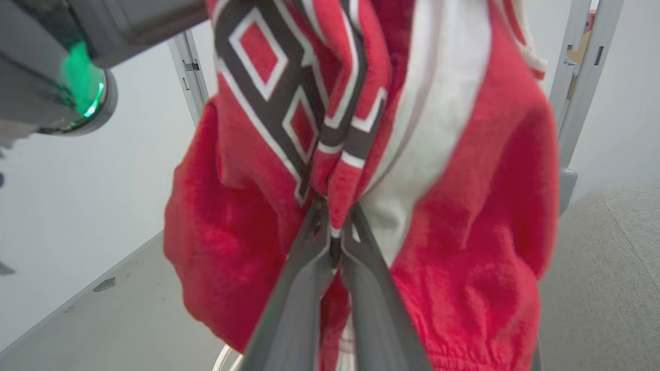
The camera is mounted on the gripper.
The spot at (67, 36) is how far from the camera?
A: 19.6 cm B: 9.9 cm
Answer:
B
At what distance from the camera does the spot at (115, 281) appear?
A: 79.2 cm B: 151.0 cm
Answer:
A
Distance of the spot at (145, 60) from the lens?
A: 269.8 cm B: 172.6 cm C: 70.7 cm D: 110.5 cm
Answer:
C
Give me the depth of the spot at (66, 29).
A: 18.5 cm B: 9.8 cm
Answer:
B
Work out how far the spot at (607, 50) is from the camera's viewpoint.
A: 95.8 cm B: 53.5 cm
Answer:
B
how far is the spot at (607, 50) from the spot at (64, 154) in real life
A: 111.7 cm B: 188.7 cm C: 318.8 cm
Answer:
A
